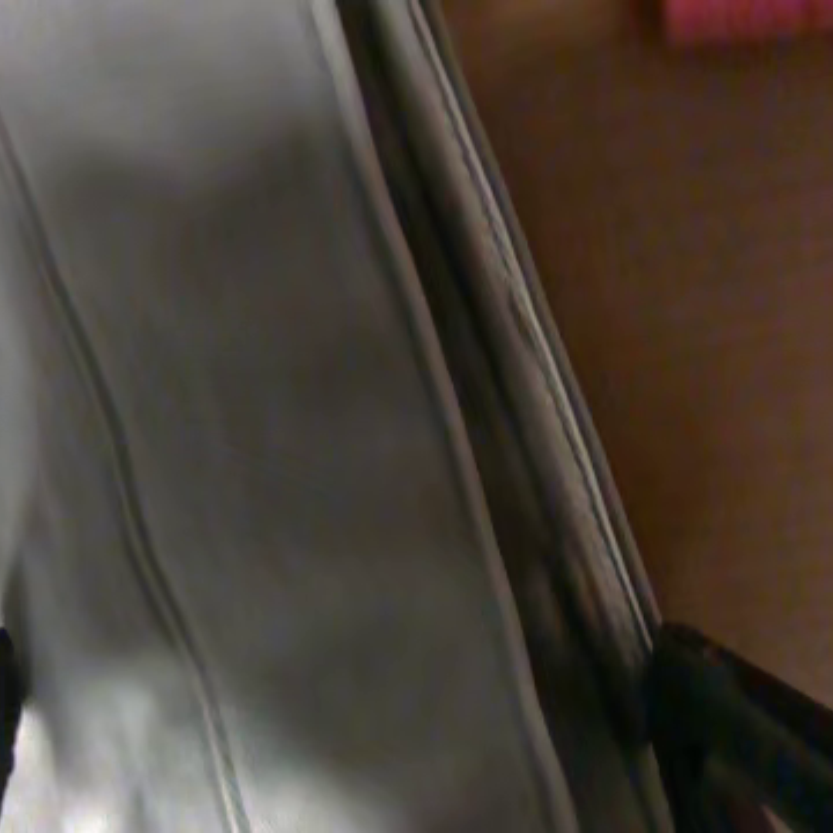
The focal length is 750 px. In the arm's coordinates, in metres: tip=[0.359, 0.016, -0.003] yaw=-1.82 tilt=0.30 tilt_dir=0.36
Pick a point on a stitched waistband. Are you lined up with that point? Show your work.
Stitched waistband: at (172, 348)
Going straight down, the gripper lands at: (326, 683)
Gap right in the picture ≈ -0.021 m
Gap up in the picture ≈ 0.042 m
Picture right, in the arm's axes = (cos(yaw), sin(yaw)) = (cos(-1.82), sin(-1.82)) = (-0.247, -0.969)
Picture up, in the arm's axes = (-sin(yaw), cos(yaw)) = (0.969, -0.247)
Move = gap right × picture right + gap up × picture up = -0.021 × (-0.247, -0.969) + 0.042 × (0.969, -0.247) = (0.046, 0.010) m
Goal = tip + move = (0.359, 0.016) + (0.046, 0.010) = (0.405, 0.026) m
Length of the move = √(0.046² + 0.010²) = 0.047 m
Lined up (within 0.02 m)? 0.047 ≥ 0.02, so no
